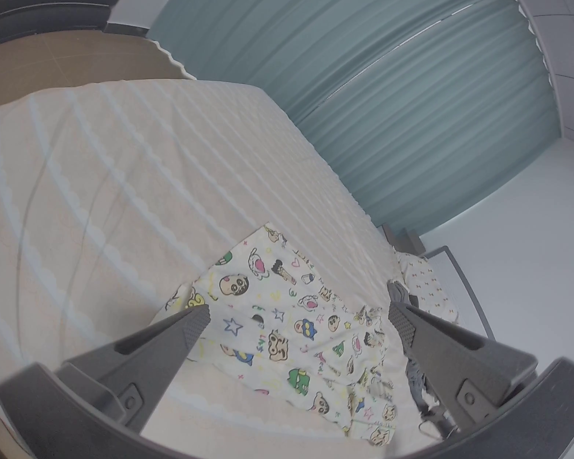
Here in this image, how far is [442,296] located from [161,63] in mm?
2943

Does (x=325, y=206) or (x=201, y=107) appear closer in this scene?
(x=201, y=107)

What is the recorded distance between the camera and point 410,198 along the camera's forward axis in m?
1.51

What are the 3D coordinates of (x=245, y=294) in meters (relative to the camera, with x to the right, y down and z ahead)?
(-0.064, 0.102, 0.288)

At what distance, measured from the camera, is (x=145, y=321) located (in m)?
0.17

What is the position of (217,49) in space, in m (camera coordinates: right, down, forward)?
(-0.566, -1.369, 1.046)

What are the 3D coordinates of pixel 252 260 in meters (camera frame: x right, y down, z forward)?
(-0.062, 0.055, 0.340)

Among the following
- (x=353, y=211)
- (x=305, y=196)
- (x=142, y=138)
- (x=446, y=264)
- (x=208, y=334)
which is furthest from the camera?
(x=446, y=264)

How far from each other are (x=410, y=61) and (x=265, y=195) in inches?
57.37

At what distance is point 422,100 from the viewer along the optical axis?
3.293ft

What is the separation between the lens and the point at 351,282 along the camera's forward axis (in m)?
0.60

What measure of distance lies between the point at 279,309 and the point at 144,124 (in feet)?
1.41

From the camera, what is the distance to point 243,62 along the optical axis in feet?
3.57

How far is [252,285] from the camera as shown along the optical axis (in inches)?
12.06

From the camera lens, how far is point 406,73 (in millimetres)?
921

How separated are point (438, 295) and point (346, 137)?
55.54 inches

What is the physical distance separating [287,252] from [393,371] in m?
0.58

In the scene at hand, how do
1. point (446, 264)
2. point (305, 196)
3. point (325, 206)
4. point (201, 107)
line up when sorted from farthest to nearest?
1. point (446, 264)
2. point (325, 206)
3. point (305, 196)
4. point (201, 107)

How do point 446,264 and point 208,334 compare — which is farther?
point 446,264

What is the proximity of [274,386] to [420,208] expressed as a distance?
1.91 m

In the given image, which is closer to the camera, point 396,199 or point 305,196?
point 305,196

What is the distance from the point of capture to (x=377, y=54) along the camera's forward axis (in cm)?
89.4

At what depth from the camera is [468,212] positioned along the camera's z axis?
1.45 metres
